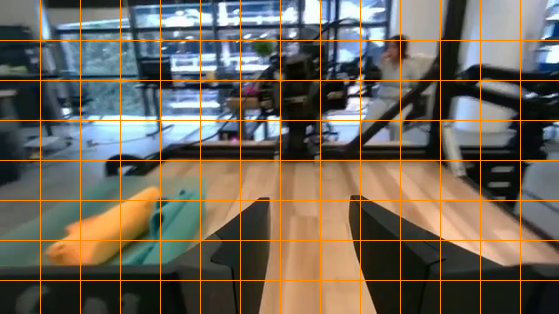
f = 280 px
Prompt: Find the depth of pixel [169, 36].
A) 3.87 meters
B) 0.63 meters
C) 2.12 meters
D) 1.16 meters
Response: A

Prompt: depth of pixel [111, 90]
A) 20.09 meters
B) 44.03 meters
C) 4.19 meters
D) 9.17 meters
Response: C

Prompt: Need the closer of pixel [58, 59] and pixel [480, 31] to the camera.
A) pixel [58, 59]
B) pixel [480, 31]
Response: B

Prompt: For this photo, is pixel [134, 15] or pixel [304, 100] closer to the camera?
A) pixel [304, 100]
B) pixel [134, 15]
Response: A

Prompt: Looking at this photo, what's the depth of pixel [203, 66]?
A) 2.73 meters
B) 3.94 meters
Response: B

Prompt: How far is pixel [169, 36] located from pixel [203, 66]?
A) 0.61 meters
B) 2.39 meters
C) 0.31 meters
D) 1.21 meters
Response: A

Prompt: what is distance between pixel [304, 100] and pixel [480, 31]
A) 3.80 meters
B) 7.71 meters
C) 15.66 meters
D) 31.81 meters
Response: A

